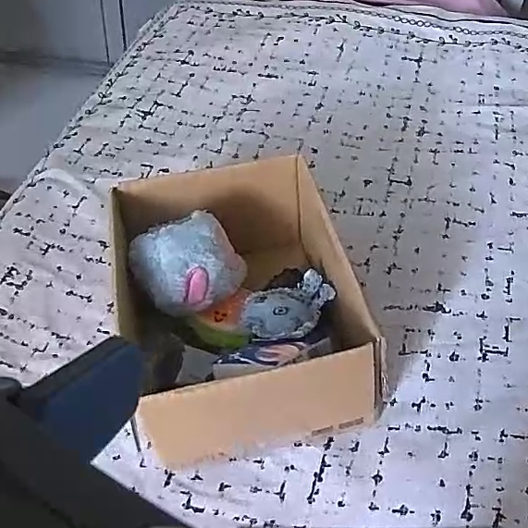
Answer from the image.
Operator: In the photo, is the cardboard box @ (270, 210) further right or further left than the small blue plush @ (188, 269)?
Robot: right
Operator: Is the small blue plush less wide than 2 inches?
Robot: no
